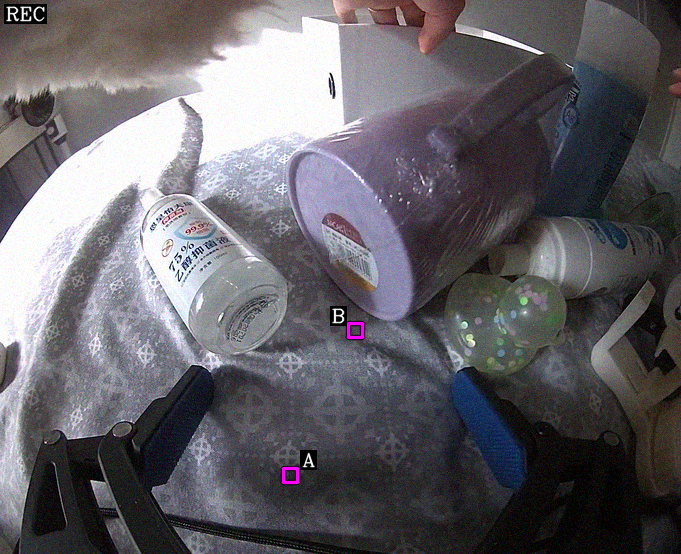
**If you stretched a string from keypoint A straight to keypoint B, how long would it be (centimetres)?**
6.8 centimetres

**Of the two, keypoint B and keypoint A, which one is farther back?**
Keypoint B

